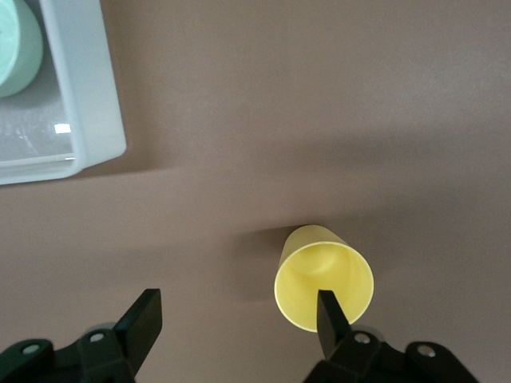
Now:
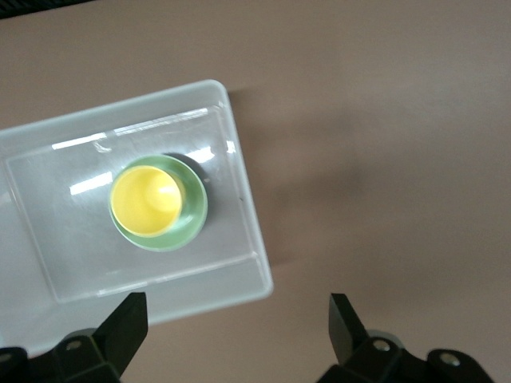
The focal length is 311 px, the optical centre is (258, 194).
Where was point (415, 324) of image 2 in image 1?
hidden
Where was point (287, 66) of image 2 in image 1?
out of view
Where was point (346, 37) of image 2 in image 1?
out of view
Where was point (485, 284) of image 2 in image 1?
[460, 242]
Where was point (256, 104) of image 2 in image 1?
out of view
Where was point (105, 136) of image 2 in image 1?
out of view
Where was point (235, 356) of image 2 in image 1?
[88, 294]
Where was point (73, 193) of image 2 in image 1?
out of view
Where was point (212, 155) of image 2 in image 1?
out of view
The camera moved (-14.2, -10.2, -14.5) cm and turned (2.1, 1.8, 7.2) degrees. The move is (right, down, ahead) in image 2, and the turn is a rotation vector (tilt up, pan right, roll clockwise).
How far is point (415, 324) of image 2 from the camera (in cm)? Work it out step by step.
Match in image 1: hidden, so can't triangulate
Depth by eye: about 47.2 cm
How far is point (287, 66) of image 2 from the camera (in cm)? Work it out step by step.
Match in image 1: out of view, so can't triangulate
Depth by eye: about 40.7 cm
